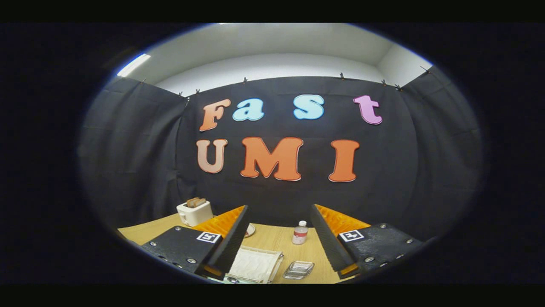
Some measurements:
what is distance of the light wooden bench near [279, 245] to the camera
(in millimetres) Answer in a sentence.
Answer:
Along the camera's viewing axis, the light wooden bench near [279, 245] is 437 mm out.
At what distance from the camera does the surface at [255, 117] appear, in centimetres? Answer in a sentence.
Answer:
The surface at [255, 117] has a depth from the camera of 65.4 cm.
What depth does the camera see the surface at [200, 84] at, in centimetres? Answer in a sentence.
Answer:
The distance from the camera to the surface at [200, 84] is 91.2 cm.
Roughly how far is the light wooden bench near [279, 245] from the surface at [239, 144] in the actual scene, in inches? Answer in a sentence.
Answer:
Going straight from the light wooden bench near [279, 245] to the surface at [239, 144] covers 23.2 in.
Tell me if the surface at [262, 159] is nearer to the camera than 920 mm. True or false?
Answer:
True.
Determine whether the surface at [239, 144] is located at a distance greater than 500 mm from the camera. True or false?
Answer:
True.
